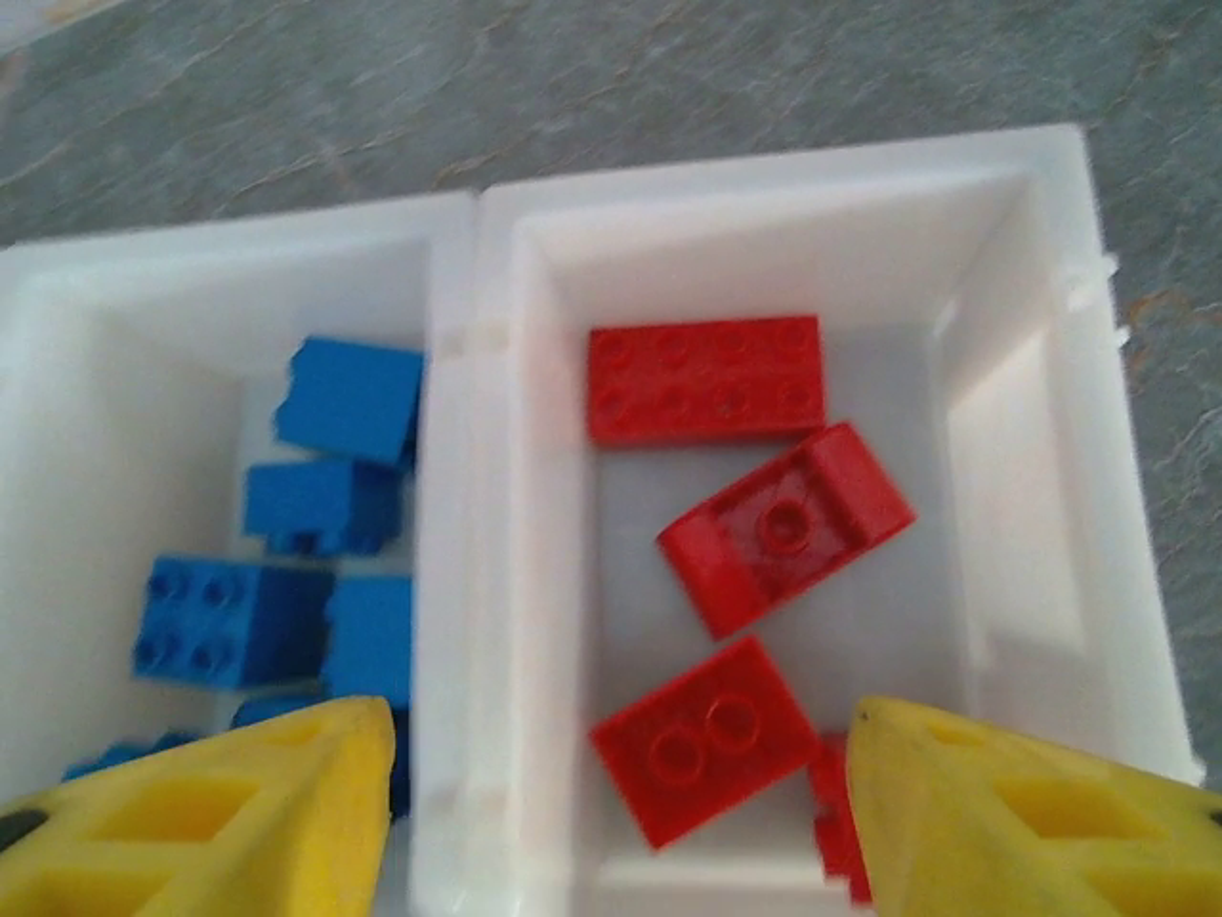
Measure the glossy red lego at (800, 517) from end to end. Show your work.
True span ≈ 5.8 cm
Edges: (685, 588), (881, 468)
Span in pixels = √((881 - 685)² + (588 - 468)²) = 230 px
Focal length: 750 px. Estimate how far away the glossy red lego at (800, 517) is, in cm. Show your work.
Depth = focal length × true span / span in pixels = 750 × 5.8 / 230 = 18.9 cm
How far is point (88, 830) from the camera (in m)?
0.062
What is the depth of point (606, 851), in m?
0.198
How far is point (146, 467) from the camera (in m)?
0.207
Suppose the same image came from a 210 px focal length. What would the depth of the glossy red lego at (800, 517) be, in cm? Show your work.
Depth = focal length × true span / span in pixels = 210 × 5.8 / 230 = 5.3 cm
